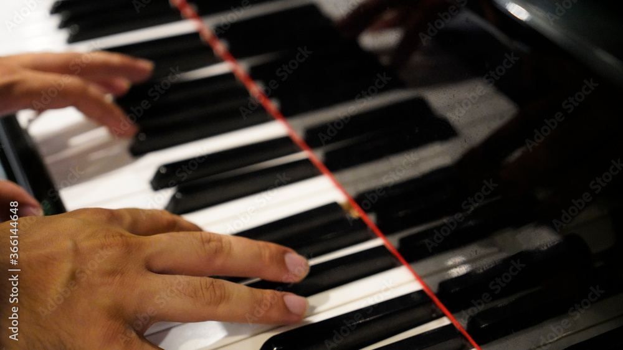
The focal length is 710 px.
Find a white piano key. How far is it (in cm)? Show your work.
Pixel: (151, 164)
Edges: (61, 198), (282, 125)
Apparent size = √((282 - 61)² + (198 - 125)²) = 233 px
Physical size ≈ 13.5 cm
Distance = focal length × physical size / apparent size = 710 × 13.5 / 233 = 41.1 cm
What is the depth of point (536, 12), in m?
0.265
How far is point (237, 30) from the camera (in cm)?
42.5
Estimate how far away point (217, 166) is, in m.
0.409
